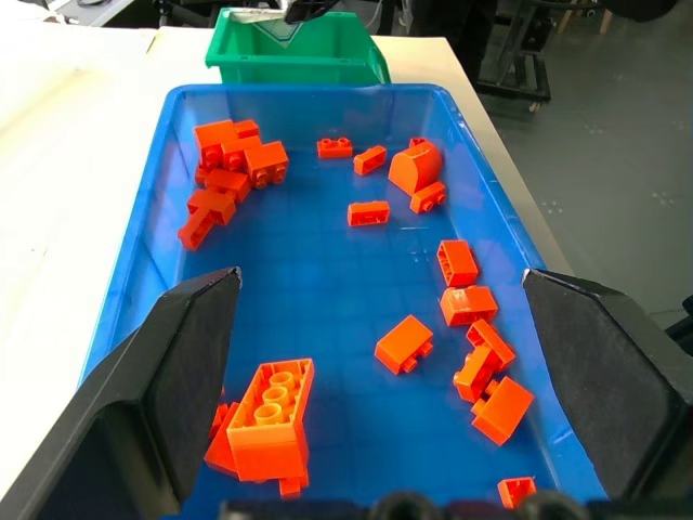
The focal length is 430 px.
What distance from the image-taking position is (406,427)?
226 millimetres

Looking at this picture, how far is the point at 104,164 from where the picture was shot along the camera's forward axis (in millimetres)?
371

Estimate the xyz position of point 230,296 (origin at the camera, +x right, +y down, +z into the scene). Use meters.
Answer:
(-0.025, 0.007, 0.094)

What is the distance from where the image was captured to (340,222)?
1.075ft

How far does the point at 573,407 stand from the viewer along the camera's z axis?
0.080 metres

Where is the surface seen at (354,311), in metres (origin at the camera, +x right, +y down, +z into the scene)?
(0.006, 0.031, 0.275)

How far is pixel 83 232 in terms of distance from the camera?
0.316m

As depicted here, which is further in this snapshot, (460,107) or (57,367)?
(460,107)

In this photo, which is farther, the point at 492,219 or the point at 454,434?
the point at 492,219

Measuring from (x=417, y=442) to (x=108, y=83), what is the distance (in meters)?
0.489

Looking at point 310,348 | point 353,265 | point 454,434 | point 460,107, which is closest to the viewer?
point 454,434

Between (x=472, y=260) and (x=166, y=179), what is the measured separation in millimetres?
211

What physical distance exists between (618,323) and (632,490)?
0.025 meters

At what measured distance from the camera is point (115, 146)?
389 millimetres

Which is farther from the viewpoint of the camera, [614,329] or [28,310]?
[28,310]

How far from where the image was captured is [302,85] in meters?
0.365

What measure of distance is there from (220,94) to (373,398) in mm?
273

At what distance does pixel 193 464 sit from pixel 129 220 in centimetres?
19.5

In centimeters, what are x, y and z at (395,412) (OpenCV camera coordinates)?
(2.7, 8.1, 23.1)

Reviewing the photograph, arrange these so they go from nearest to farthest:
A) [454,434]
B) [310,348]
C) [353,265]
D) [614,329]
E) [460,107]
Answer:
1. [614,329]
2. [454,434]
3. [310,348]
4. [353,265]
5. [460,107]

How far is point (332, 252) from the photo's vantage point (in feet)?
1.005

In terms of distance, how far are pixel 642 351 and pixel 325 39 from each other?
0.469 m

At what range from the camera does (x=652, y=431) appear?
6.1 cm
